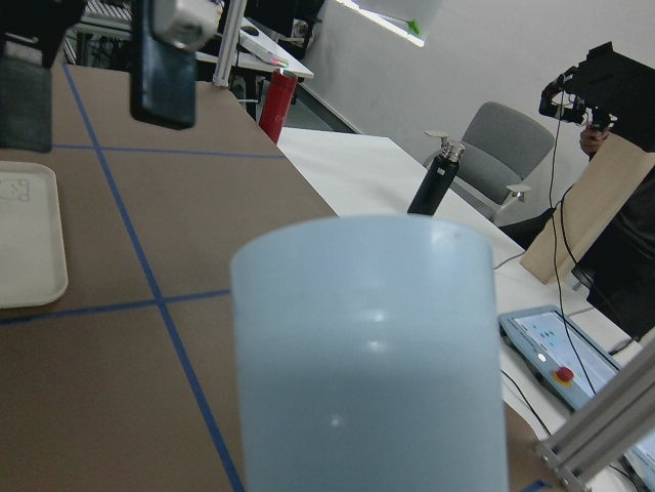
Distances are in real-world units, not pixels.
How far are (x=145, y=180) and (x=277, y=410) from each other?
0.685 metres

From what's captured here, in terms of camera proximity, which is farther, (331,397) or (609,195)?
(609,195)

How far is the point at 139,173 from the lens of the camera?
0.771 m

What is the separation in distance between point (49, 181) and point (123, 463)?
43.7 cm

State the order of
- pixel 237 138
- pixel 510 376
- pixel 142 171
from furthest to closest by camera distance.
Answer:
1. pixel 237 138
2. pixel 510 376
3. pixel 142 171

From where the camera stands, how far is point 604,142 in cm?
110.4

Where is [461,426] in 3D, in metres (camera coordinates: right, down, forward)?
(0.039, 0.053, 0.139)

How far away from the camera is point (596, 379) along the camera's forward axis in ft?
2.922

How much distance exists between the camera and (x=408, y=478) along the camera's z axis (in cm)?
15.1

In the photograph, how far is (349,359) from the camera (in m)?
0.147

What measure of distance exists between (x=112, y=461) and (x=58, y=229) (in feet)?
1.064

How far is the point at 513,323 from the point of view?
94.9cm

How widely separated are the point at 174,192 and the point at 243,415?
666 millimetres

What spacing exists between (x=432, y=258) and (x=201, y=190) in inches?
27.92

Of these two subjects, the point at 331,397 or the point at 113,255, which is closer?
the point at 331,397

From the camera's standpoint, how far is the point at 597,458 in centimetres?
55.9

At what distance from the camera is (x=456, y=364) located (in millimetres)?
134

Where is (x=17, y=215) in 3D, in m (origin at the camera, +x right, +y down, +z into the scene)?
(-0.400, -0.037, 0.607)

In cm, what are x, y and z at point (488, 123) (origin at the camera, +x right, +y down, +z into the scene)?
(83.4, -63.0, 246.6)

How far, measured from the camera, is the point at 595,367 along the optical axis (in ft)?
3.030

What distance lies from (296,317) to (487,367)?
0.199 ft

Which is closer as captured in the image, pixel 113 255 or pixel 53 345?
pixel 53 345

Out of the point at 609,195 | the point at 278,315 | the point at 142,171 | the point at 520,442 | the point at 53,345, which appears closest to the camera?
the point at 278,315
